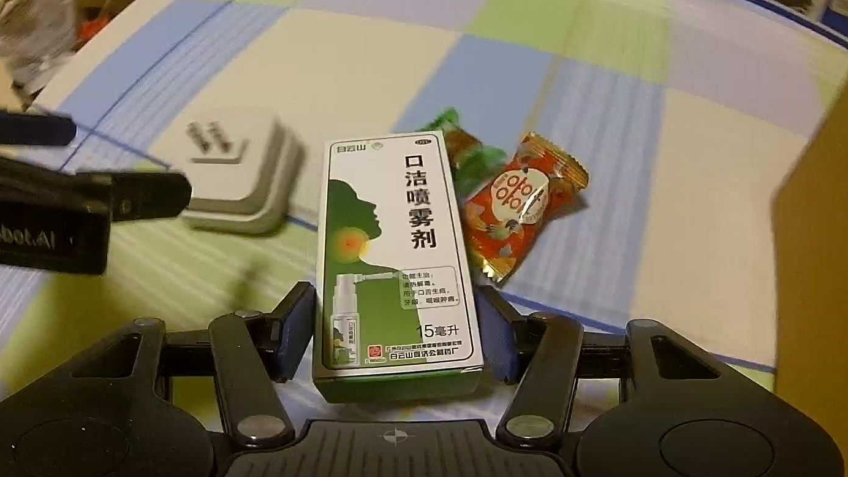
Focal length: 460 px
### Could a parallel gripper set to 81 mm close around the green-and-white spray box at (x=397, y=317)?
yes

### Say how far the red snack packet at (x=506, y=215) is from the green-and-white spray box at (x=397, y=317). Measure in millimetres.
It's about 81 mm.

